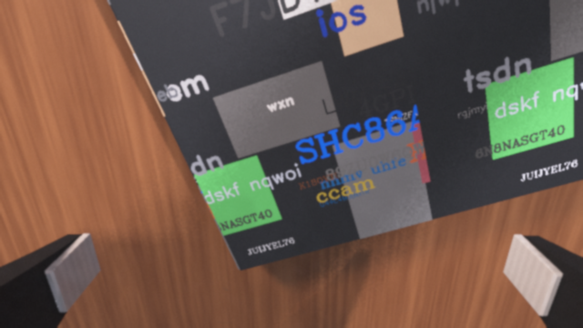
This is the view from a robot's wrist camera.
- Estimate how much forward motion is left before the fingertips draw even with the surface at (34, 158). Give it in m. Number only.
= 0.053
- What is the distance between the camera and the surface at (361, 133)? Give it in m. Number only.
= 0.119
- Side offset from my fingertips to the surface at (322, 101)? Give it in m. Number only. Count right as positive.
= 0.008
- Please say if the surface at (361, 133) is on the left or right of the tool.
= right
